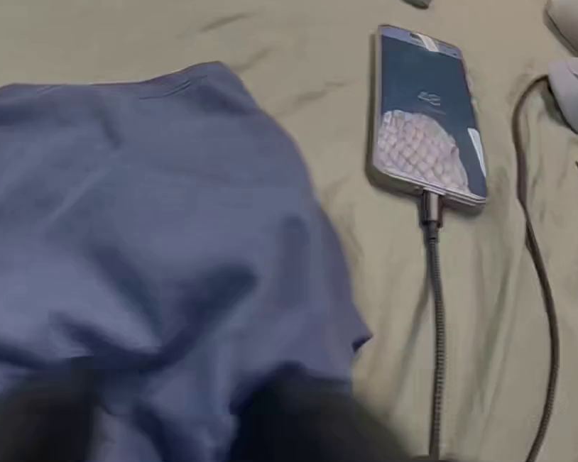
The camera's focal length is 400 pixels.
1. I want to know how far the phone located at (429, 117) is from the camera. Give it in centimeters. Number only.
24.3
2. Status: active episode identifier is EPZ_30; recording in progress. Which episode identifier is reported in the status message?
The reported episode identifier is EPZ_30.
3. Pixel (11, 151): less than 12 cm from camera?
No
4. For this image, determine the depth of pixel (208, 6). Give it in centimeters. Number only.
26.4
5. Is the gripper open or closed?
The gripper appears to be open, as there is a gap between its two dark fingers.
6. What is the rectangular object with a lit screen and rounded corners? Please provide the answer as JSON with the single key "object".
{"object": "phone"}
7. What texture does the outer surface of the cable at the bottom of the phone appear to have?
A braided texture
